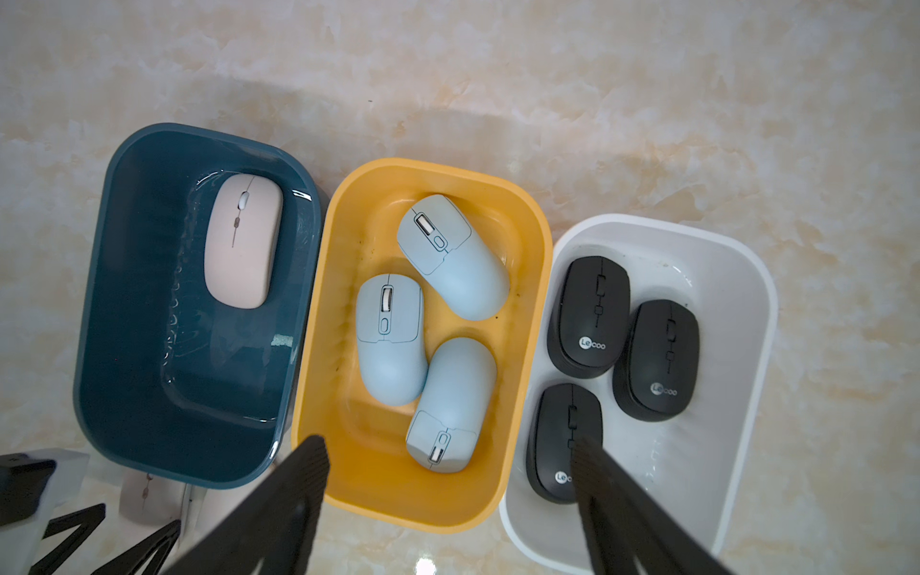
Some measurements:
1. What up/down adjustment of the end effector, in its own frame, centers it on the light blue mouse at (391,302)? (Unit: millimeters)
You'd move 47 millimeters down.
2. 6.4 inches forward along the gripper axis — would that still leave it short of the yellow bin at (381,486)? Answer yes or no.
no
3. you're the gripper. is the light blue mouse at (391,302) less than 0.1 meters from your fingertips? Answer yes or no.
no
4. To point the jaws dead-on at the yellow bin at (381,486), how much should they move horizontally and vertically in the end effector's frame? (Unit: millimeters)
It's 58 millimeters to the left and 168 millimeters down in the gripper's frame.
